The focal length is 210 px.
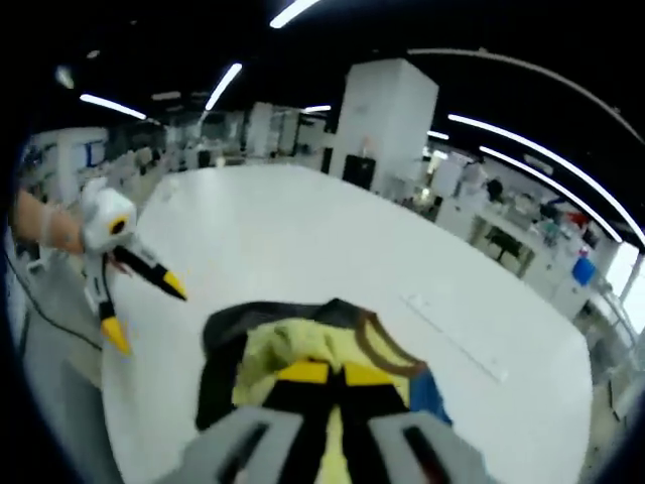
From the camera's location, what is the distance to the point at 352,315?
1.147 feet

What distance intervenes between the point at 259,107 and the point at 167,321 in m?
6.18

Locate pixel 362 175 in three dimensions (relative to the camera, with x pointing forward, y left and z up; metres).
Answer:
(2.417, -0.373, 1.038)

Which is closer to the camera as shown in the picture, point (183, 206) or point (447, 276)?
point (447, 276)

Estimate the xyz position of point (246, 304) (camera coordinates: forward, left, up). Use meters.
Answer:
(0.315, 0.137, -0.069)

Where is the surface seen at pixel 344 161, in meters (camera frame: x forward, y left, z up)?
(2.770, -0.177, 1.411)

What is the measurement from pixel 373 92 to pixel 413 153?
3.457ft

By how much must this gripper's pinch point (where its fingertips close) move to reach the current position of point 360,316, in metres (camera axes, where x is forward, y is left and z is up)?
(0.220, -0.037, -0.038)

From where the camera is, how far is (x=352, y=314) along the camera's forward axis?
13.81 inches

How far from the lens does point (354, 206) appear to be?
91.0 cm

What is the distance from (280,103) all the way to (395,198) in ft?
14.73

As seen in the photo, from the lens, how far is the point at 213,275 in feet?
1.24

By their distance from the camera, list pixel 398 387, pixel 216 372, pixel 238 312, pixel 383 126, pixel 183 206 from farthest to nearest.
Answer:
pixel 383 126, pixel 183 206, pixel 238 312, pixel 398 387, pixel 216 372

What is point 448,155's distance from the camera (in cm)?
182.6

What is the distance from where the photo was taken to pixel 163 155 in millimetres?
3483

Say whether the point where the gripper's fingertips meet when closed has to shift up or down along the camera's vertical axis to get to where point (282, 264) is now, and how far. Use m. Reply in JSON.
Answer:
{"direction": "up", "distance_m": 0.047}

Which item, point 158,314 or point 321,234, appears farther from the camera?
point 321,234

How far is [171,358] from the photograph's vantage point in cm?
21.1

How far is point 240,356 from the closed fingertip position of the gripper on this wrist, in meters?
0.16

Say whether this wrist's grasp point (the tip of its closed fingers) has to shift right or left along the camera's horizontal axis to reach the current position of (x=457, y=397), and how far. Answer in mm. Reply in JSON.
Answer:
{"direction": "right", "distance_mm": 181}

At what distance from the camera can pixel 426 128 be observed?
246.7cm

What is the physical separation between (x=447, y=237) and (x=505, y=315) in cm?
47.7

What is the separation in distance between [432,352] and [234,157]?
603.2 cm

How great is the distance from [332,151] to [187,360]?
3.31 metres

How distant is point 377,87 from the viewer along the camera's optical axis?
2.04 metres

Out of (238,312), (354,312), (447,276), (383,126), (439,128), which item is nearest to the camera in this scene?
(238,312)

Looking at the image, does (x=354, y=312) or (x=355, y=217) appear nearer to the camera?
(x=354, y=312)
